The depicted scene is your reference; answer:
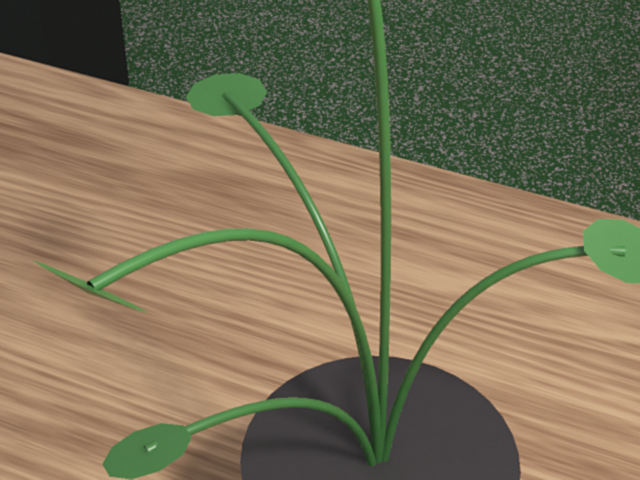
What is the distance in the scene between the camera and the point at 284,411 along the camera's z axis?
55.1cm

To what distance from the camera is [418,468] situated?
20.75 inches

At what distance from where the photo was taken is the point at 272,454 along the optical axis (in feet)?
1.746

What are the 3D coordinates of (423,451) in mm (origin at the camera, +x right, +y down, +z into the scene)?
(46, 94, 534)

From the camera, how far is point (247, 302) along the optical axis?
0.765 m

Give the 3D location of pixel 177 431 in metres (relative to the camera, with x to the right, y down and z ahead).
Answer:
(-0.051, 0.068, 0.427)

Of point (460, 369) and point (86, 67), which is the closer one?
point (460, 369)

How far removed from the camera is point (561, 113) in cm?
196.9

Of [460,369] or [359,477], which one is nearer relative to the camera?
[359,477]

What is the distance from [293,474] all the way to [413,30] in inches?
67.53

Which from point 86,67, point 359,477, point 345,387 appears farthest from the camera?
point 86,67

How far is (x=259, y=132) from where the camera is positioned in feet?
1.656

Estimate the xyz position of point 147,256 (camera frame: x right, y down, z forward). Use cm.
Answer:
(-5.0, 0.5, 34.6)

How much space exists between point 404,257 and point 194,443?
0.666 ft

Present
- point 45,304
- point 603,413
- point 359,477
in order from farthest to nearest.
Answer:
point 45,304
point 603,413
point 359,477

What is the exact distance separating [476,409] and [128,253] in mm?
325

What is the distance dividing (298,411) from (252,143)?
375 mm

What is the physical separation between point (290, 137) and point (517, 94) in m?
1.178

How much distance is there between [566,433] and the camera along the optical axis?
686mm

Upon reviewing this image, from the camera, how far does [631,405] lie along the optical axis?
70.2cm

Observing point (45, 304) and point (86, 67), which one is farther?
point (86, 67)

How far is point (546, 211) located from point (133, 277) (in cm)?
28.8

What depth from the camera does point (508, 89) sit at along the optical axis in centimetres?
202.0
